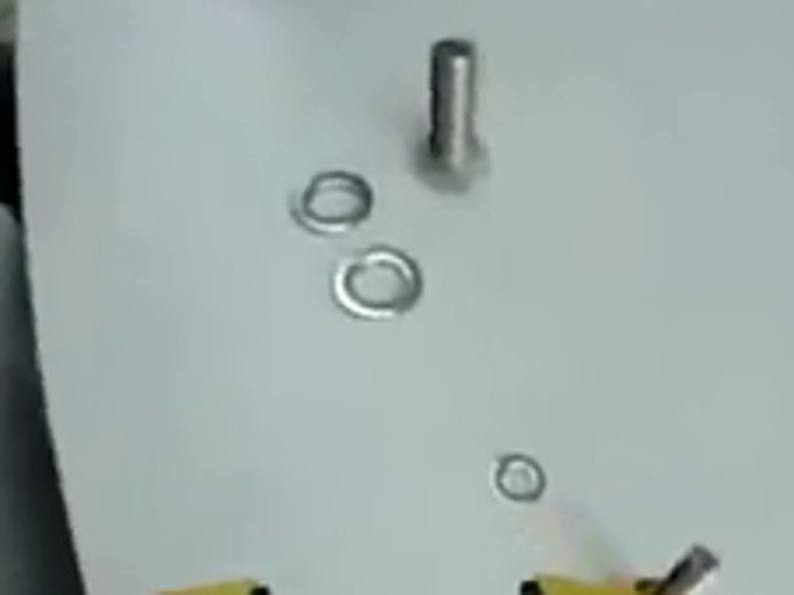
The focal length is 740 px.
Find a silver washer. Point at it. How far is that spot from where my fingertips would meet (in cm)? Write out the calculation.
Where the fingertips would meet: pixel (425, 557), depth ≈ 12.8 cm
Silver washer: pixel (372, 285), depth ≈ 29.7 cm
Ahead = object depth − fingertip depth = 29.7 − 12.8 = 16.9 cm
Right of the fingertips ≈ -0.8 cm
Down from the fingertips ≈ -4.3 cm
Total distance = √(ahead² + right² + down²) = √(16.9² + (-0.8)² + (-4.3)²) = 17.5 cm
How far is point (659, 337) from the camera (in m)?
0.271
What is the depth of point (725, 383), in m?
0.255
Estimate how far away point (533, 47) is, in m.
0.405
